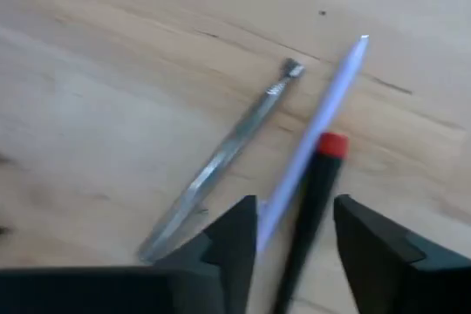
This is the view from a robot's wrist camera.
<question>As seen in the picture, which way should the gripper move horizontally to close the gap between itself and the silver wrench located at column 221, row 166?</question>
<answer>left</answer>
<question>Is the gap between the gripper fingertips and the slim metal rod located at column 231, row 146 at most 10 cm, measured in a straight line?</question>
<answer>yes</answer>
